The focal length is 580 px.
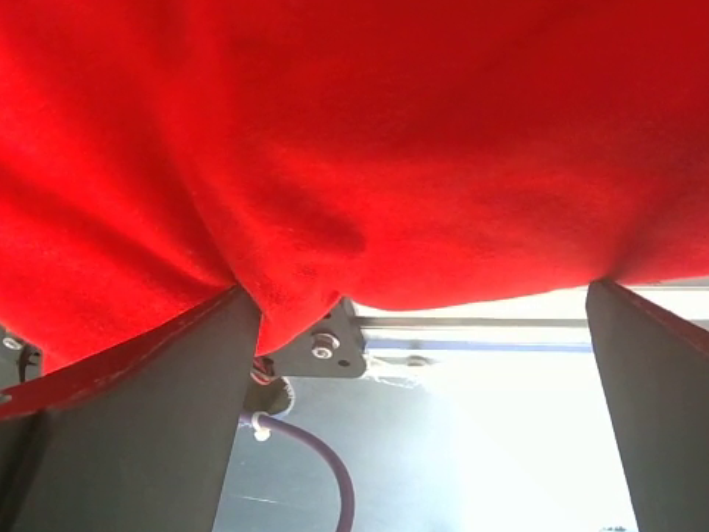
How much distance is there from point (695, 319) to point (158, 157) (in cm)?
21.2

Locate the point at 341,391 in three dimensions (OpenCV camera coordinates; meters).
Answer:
(-0.007, 0.070, 0.325)

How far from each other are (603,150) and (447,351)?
7.22 inches

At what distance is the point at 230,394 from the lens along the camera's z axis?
13.4 cm

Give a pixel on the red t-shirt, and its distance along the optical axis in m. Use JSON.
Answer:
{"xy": [400, 77], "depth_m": 0.108}

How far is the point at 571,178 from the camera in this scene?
11.5cm

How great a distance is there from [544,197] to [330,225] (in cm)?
4.8

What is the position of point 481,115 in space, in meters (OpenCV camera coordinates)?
(0.025, -0.029, 0.109)

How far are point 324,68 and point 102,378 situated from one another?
0.07 m

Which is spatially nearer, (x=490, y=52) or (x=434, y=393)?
(x=490, y=52)

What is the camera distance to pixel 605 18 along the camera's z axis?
0.10m

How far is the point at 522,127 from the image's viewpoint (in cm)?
10.9

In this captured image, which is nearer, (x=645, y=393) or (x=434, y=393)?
(x=645, y=393)

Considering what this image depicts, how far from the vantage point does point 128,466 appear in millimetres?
92

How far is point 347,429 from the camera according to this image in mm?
355

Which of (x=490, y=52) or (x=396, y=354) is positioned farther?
(x=396, y=354)

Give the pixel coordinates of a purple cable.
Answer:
[347,498]

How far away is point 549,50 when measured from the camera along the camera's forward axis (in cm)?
10.1

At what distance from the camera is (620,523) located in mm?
382
